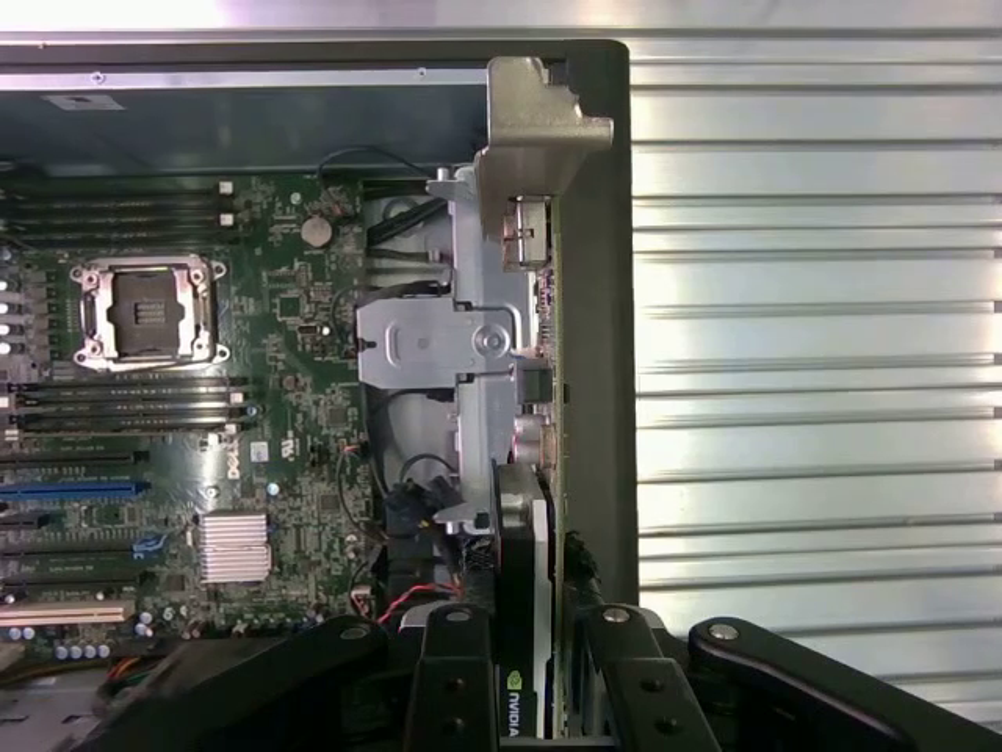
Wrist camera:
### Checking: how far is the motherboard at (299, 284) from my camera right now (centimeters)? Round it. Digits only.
41

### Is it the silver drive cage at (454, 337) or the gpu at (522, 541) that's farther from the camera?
silver drive cage

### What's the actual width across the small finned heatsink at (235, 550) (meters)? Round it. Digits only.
0.05

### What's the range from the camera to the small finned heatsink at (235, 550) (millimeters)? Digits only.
411

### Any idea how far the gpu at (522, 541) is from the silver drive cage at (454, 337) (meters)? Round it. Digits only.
0.21

